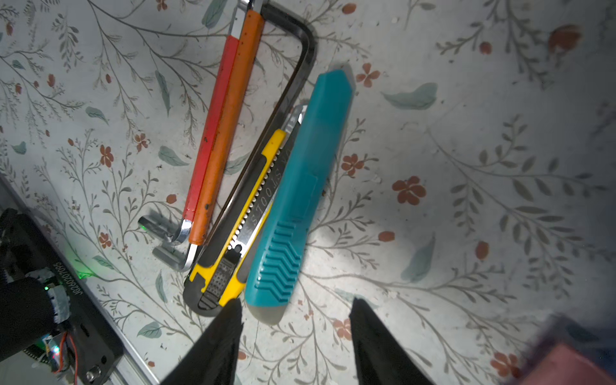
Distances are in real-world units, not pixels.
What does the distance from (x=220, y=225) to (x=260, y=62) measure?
0.361 feet

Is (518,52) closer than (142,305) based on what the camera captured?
Yes

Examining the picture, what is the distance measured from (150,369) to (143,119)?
0.730 feet

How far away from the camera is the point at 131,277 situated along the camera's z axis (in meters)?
0.207

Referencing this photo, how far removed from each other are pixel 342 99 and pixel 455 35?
65 mm

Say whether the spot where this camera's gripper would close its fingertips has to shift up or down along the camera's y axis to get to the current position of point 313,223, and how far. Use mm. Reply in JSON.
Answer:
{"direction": "up", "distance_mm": 27}

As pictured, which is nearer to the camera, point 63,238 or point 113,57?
point 113,57

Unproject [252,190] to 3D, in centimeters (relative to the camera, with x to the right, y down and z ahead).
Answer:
(-2.9, 0.2, 14.3)

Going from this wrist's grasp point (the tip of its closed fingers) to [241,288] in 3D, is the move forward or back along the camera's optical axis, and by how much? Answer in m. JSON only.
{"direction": "forward", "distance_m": 0.059}

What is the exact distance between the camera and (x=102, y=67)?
0.193 m

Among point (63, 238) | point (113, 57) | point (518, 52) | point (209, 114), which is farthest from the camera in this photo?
point (63, 238)

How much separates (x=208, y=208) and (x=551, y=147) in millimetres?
205

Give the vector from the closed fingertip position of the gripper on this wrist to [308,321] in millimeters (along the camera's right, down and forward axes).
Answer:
(9, 40, 61)

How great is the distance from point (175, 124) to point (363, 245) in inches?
6.61

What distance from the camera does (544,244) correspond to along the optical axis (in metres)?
0.111

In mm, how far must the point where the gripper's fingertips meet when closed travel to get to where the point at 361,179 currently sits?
80

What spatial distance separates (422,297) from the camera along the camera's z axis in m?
0.130

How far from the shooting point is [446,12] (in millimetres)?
114

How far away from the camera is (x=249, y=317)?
17.0 cm

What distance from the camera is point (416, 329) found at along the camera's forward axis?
0.133 m

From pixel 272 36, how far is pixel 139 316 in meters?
0.259

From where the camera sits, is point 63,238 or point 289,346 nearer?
point 289,346

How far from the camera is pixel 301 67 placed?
136mm

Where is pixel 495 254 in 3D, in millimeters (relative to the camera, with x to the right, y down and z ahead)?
(109, 34, 117)

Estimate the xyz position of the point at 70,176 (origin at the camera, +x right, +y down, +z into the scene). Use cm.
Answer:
(-23.2, -1.1, 22.1)

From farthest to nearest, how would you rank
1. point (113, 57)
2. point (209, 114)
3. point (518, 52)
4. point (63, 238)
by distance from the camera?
point (63, 238), point (113, 57), point (209, 114), point (518, 52)

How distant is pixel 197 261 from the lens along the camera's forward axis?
16.0 centimetres
